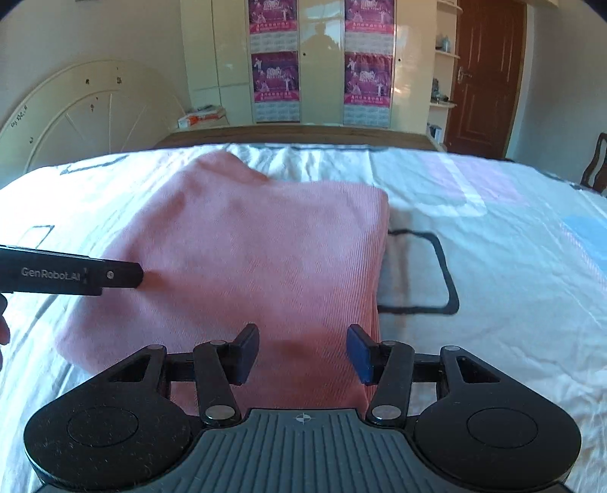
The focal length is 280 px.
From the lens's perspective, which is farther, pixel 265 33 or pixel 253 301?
pixel 265 33

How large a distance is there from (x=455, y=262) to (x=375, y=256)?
0.317ft

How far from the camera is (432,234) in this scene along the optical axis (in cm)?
27.7

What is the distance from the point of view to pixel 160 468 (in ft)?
0.121

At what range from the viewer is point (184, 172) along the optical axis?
283mm

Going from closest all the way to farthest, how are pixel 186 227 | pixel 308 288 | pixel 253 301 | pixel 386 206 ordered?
pixel 253 301, pixel 308 288, pixel 186 227, pixel 386 206

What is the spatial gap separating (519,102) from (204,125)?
3258 millimetres

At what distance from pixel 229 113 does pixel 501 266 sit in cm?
254.7

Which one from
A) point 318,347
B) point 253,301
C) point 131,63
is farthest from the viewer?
point 131,63

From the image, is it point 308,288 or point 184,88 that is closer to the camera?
point 308,288

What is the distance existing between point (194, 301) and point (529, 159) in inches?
134.29

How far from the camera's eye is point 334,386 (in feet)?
0.426

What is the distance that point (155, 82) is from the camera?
156.9 centimetres

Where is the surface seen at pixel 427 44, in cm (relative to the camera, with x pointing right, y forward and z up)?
(100.6, 162.3, 177.1)

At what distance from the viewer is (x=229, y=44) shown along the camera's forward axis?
1.788 m

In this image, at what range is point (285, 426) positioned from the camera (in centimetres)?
5.3

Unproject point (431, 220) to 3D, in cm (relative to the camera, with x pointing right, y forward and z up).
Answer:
(14.5, 29.4, 4.7)

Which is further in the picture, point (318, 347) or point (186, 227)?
point (186, 227)

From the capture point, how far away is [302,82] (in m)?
1.999

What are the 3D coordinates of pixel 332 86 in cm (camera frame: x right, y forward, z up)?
(23.9, 199.7, 144.9)

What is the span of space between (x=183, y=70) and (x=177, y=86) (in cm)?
20.1

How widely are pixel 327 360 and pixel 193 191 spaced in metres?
0.212

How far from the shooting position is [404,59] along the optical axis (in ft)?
5.760
